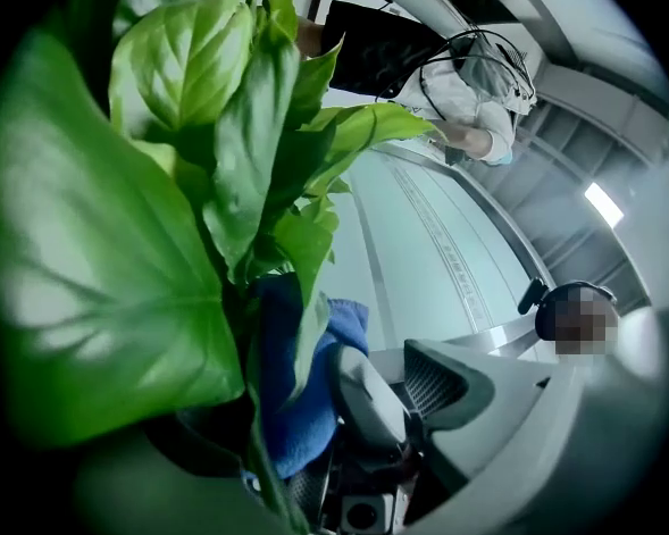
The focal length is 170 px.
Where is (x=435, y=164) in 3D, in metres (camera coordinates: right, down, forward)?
(1.398, -1.410, 1.953)

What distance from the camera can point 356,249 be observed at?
74.6cm

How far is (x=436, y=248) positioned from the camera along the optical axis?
92.2 cm

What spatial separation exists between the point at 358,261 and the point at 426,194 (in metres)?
1.147

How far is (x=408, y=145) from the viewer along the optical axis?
2.019 meters

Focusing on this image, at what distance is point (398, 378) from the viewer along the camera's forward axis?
1.253ft

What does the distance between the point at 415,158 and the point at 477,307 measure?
2.010m

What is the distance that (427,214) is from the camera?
113.8cm

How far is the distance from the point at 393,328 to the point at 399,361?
0.178m

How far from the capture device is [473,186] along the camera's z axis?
1.827 meters

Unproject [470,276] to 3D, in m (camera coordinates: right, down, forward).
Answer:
(0.801, 0.059, 0.865)

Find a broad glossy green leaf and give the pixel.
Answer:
[94,267]

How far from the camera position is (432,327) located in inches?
24.26

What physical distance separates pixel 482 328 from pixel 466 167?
3.429 meters

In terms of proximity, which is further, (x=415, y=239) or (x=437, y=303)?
(x=415, y=239)

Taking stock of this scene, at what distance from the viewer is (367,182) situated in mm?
1174

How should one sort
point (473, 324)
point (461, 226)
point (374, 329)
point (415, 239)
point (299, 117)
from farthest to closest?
point (461, 226) → point (415, 239) → point (473, 324) → point (374, 329) → point (299, 117)

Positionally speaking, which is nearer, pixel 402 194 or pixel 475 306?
pixel 475 306
